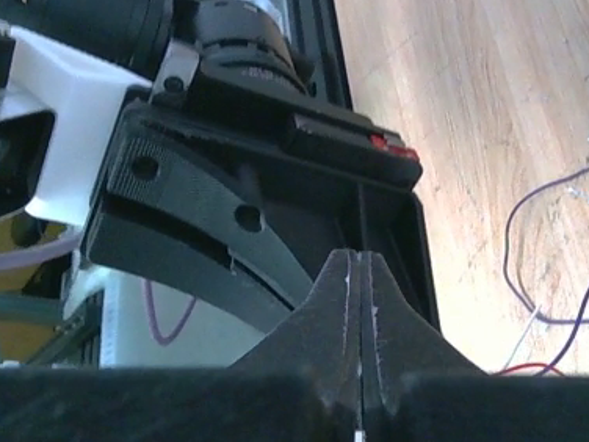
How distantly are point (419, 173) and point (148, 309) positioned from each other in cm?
57.5

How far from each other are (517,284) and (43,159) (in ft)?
0.869

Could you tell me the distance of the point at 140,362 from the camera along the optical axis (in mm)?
742

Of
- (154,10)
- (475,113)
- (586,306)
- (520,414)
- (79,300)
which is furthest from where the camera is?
(79,300)

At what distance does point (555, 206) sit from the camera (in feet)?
1.122

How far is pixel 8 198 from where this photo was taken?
0.199 meters

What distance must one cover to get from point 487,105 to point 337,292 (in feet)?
1.068

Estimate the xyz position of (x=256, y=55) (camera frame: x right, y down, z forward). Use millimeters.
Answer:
(-15, -65, 244)

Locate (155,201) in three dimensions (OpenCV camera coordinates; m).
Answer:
(-0.040, -0.006, 0.186)

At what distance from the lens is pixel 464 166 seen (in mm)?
406

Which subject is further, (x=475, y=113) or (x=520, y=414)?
(x=475, y=113)

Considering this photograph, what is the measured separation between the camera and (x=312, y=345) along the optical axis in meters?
0.088

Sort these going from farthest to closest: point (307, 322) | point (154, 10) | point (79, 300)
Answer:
point (79, 300) > point (154, 10) > point (307, 322)

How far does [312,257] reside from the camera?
18.4 cm

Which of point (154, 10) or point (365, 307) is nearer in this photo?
point (365, 307)

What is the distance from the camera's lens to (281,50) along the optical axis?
0.267 metres

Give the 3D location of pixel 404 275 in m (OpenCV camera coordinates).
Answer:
(0.036, 0.018, 0.201)

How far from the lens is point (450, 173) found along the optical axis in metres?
0.417

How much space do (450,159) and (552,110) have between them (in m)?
0.082

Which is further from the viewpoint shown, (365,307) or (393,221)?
(393,221)

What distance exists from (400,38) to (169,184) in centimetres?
36.1

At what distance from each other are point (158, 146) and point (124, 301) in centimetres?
68.0

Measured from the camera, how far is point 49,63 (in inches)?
7.40
